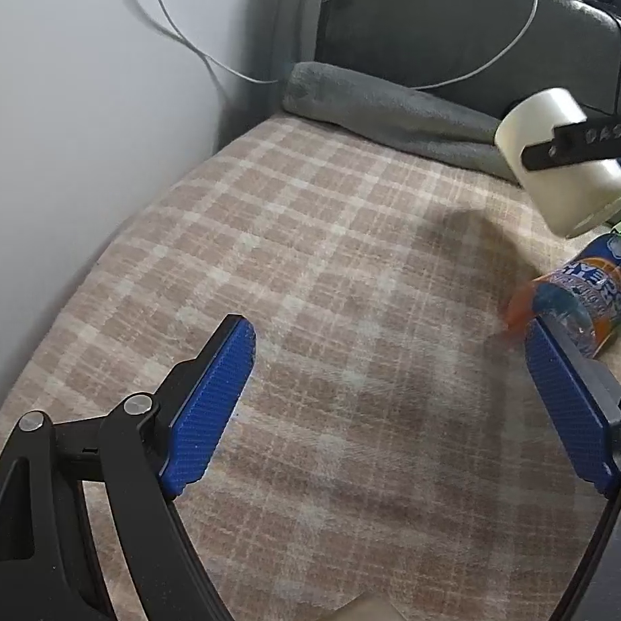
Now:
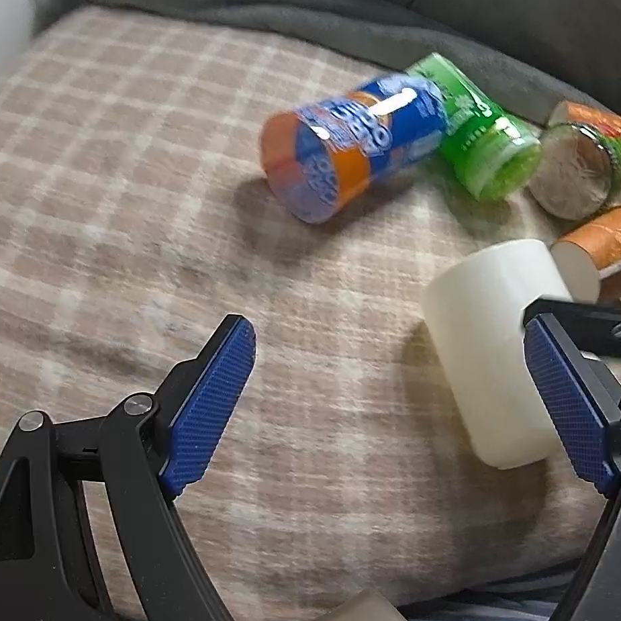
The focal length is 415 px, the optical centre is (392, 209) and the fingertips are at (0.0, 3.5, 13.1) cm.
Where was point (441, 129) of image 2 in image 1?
out of view
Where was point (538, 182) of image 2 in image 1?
out of view
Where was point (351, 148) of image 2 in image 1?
[603, 313]
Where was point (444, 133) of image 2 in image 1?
out of view
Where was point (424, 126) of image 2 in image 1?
out of view
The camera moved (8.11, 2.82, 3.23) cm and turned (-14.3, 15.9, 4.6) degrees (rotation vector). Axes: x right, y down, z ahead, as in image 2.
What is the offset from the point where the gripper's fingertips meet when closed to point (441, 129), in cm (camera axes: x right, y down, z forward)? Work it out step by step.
Same point in image 1: out of view, so can't triangulate
Depth: about 27.4 cm
Right of the camera = (x - centre x) * depth / focal length = (441 - 392) * 27.4 / 415 = 3.2 cm
Down from the camera = (y - centre y) * depth / focal length = (129 - 209) * 27.4 / 415 = -5.3 cm
Offset = (right, down, depth) - fingertips = (3.2, -5.3, 27.4) - (0.0, 3.5, 13.1) = (3.2, -8.8, 14.3) cm
Between the fingers? no
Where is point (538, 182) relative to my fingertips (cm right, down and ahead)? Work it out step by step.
Same point in image 1: out of view, so can't triangulate
Depth: about 33.4 cm
Right of the camera: about 12.3 cm
Down from the camera: about -2.2 cm
Offset = (right, down, depth) - fingertips = (12.3, -2.2, 33.4) - (0.0, 3.5, 13.1) = (12.3, -5.7, 20.3) cm
Between the fingers? no
